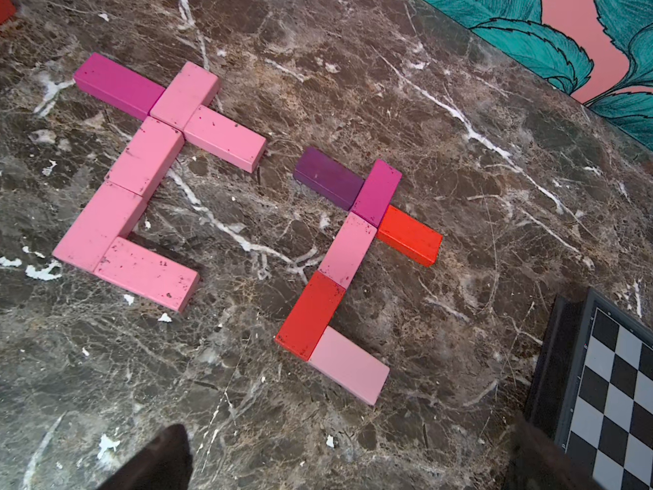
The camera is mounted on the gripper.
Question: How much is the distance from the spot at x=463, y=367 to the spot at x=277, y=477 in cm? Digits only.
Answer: 17.5

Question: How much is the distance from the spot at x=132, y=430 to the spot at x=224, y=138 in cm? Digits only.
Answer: 21.3

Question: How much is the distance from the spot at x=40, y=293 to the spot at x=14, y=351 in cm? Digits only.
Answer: 3.6

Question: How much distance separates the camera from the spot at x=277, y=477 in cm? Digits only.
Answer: 23.6

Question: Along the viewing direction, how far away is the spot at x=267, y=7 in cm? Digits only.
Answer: 36.1

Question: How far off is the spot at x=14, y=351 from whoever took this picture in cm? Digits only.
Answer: 22.8

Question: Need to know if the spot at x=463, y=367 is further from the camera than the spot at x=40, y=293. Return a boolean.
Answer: True

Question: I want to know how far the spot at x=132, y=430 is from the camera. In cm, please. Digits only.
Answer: 22.8

